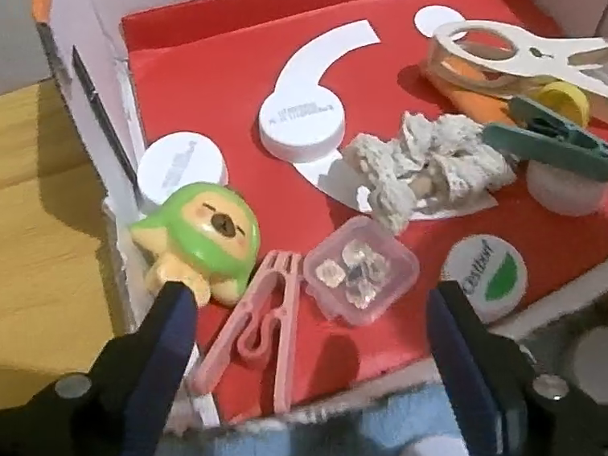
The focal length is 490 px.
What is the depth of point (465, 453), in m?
0.13
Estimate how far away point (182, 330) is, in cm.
10.4
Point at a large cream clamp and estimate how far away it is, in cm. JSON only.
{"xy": [527, 58], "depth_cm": 21.8}
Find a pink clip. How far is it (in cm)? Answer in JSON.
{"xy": [261, 331], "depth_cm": 15.8}
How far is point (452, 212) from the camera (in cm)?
19.8
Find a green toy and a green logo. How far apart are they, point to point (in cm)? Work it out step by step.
Green toy: at (201, 243), depth ≈ 15.9 cm
Green logo: at (501, 278), depth ≈ 16.4 cm
Gap across the image ≈ 10.5 cm
Depth gap = 16.4 - 15.9 = 0.5 cm
Straight-line distance = √(gap across the image² + depth gap²) = √(10.5² + 0.5²) = 10.5 cm
